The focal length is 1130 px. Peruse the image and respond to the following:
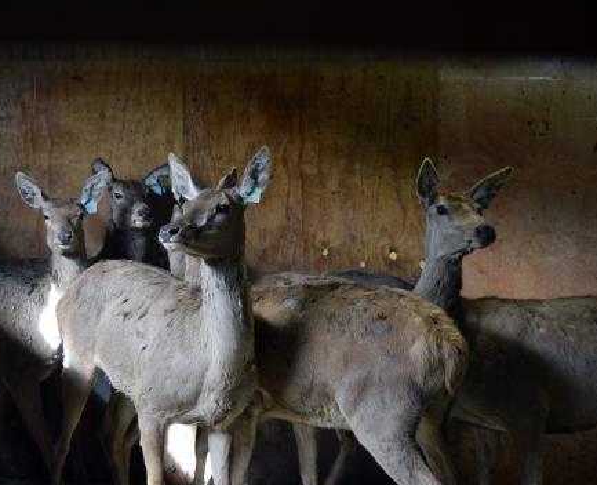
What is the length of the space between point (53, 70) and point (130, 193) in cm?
127

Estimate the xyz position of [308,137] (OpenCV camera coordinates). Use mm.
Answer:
(74, -820, 8864)

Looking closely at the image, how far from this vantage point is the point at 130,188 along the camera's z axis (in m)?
8.67

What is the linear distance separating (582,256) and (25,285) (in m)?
4.15

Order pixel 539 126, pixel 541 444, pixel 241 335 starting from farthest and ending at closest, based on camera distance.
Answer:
pixel 539 126 → pixel 541 444 → pixel 241 335

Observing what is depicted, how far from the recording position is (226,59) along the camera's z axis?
892cm

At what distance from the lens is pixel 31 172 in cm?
897

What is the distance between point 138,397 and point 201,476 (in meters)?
1.17

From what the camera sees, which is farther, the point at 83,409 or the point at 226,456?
the point at 83,409

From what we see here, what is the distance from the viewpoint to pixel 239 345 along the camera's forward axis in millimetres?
6014

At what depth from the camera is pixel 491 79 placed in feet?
28.8

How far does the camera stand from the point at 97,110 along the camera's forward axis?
8983 mm

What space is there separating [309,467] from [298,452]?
55cm

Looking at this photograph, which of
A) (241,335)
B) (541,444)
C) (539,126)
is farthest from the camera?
(539,126)

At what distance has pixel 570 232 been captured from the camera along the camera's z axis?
8.62 meters

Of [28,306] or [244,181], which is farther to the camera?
[28,306]

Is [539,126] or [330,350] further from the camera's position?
[539,126]

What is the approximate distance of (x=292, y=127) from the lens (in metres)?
8.88

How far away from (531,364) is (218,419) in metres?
2.18

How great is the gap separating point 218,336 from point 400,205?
3.08m

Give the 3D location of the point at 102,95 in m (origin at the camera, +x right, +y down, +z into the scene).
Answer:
(-1.55, -1.17, 8.99)

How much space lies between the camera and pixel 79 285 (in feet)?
24.3

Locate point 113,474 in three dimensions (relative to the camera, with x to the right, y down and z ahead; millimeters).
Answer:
(-1285, 1616, 7810)
